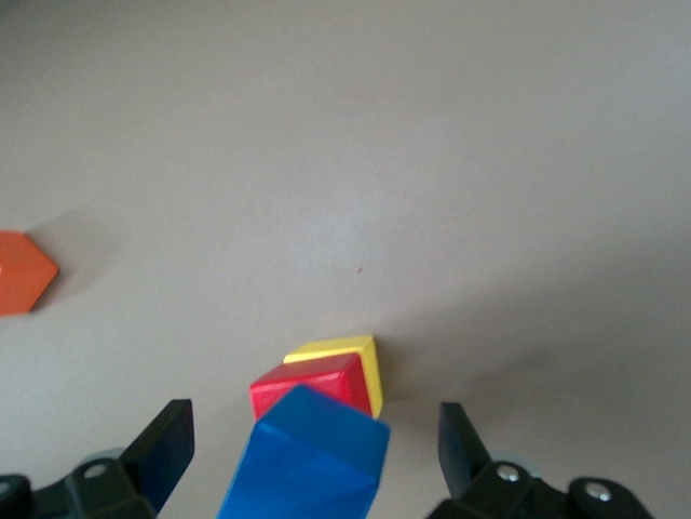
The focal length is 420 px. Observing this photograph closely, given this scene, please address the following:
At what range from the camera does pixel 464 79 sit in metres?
0.282

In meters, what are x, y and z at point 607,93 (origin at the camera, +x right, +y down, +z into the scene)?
(0.166, -0.107, 0.265)

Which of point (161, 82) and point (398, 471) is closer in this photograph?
point (398, 471)

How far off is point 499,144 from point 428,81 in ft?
0.214

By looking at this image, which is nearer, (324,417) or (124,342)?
(324,417)

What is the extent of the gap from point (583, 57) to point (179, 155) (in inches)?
11.49

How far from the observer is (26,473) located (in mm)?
343

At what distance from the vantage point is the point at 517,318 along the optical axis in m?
0.274

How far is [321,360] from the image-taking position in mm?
236

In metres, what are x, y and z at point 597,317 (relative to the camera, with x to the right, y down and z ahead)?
(0.159, 0.036, 0.265)

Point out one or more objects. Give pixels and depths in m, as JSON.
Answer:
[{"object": "yellow cube", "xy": [365, 356], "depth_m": 0.250}, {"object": "blue cube", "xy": [307, 465], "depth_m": 0.140}, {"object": "red cube", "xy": [332, 376], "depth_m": 0.200}]

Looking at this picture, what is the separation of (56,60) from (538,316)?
42.5 cm

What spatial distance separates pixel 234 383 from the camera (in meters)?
0.310

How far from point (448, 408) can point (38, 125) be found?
0.394m

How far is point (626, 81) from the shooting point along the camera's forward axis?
263 mm

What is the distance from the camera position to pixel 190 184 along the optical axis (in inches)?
12.57

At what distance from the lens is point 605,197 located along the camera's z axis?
26.5 centimetres
